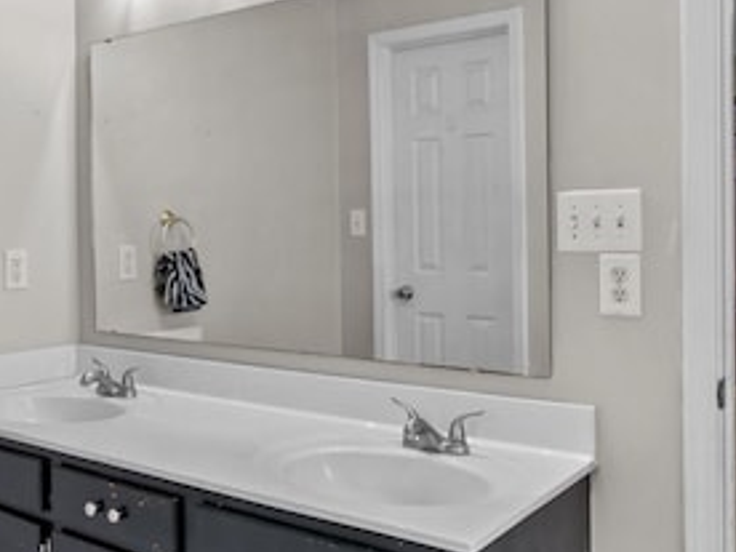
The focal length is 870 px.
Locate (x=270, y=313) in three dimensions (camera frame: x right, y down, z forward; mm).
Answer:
(-263, 100, 2292)

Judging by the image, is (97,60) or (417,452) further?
(97,60)

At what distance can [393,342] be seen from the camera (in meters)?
2.07

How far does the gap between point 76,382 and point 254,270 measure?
0.74 m

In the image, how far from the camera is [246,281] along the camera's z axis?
2.34 m

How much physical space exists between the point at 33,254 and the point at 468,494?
156cm

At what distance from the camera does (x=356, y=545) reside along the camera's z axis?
1.46m

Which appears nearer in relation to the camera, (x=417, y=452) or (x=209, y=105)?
(x=417, y=452)

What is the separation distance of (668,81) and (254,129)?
1.07m

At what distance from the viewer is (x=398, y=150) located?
6.77 ft

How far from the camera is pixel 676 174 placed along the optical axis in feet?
5.64

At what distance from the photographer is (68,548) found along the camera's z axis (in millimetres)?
1883

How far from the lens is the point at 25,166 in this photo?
2.54m

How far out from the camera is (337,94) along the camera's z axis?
2.15m

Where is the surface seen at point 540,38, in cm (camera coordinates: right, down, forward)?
(35, -49, 184)

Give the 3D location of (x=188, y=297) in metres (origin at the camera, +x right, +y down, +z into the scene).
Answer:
(-0.52, 0.06, 2.45)

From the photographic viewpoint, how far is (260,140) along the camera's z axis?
2311 millimetres

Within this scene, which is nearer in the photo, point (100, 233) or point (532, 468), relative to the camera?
point (532, 468)

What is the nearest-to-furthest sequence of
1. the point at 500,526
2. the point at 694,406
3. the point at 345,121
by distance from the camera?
the point at 500,526 → the point at 694,406 → the point at 345,121

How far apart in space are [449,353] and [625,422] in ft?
1.34

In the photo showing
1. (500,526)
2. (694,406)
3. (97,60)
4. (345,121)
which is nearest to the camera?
(500,526)

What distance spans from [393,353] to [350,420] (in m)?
0.20

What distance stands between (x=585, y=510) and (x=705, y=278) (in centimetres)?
52
